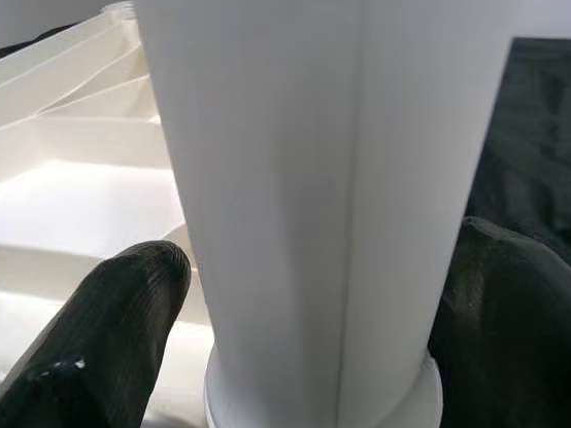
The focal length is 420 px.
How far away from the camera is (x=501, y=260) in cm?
7.4

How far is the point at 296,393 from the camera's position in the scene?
7.2 centimetres

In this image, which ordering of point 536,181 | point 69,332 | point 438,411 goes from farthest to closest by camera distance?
point 536,181 > point 438,411 > point 69,332

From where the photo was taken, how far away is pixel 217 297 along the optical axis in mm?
67

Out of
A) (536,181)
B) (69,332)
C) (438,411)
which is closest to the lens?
(69,332)

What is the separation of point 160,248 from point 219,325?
26mm

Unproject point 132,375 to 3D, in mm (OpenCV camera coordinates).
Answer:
(-25, 26, 66)

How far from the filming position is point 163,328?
0.264 ft

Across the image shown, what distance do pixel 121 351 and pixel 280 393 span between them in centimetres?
2.8

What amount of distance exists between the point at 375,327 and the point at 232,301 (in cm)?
2.2

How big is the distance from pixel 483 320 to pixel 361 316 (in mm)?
28

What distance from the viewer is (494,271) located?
0.246ft

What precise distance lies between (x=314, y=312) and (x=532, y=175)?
11.04 inches

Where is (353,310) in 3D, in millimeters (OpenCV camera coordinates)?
(10, 14, 61)

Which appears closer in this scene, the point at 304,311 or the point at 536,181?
the point at 304,311

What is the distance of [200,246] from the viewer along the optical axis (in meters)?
0.063

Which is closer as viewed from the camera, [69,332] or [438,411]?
[69,332]

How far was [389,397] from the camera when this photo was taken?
7.7 centimetres

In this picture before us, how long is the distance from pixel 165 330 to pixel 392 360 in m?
0.043

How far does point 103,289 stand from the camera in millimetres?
68

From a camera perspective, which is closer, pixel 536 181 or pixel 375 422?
pixel 375 422

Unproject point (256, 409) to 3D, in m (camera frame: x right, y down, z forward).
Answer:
(-0.006, 0.038, 0.080)

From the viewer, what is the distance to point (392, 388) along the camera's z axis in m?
0.076
